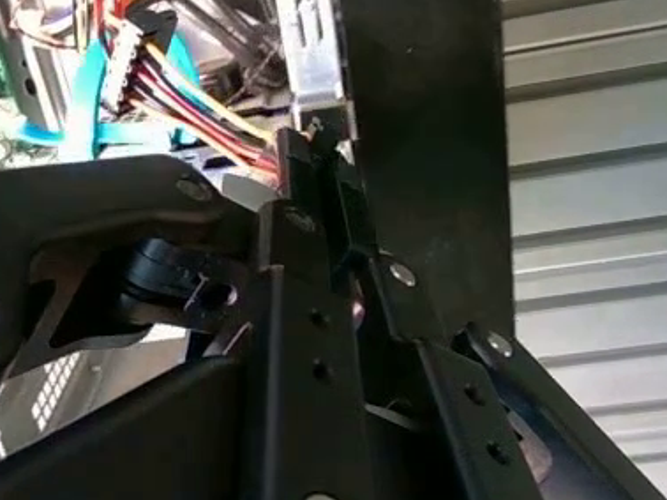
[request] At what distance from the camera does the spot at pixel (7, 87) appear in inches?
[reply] 12.5 in.
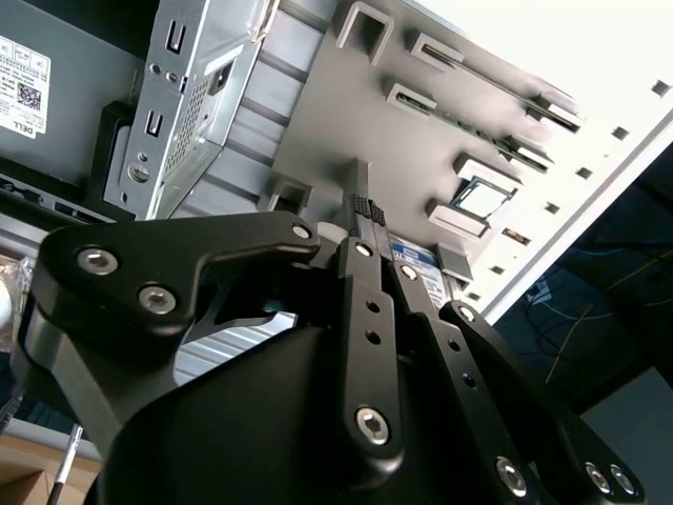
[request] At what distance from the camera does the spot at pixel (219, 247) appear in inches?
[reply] 3.6 in.
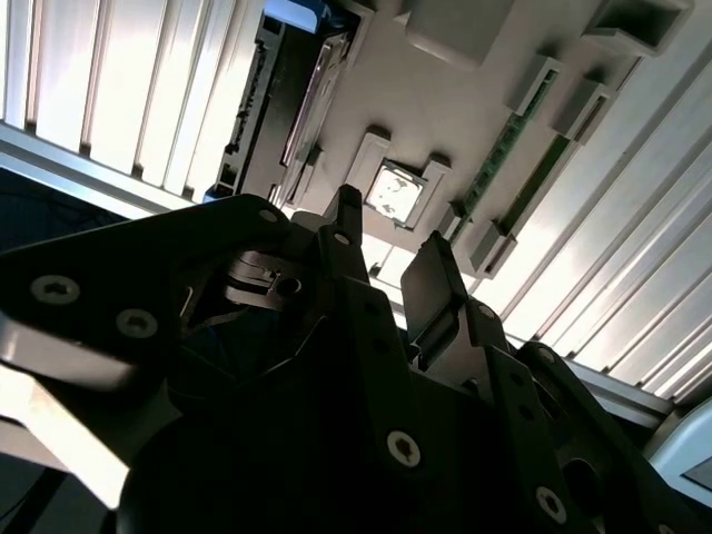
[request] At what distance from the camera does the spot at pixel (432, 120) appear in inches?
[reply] 11.7 in.
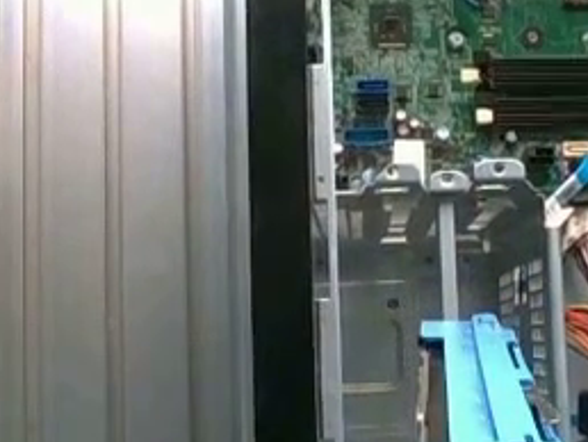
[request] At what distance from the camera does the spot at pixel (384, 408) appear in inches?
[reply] 17.5 in.
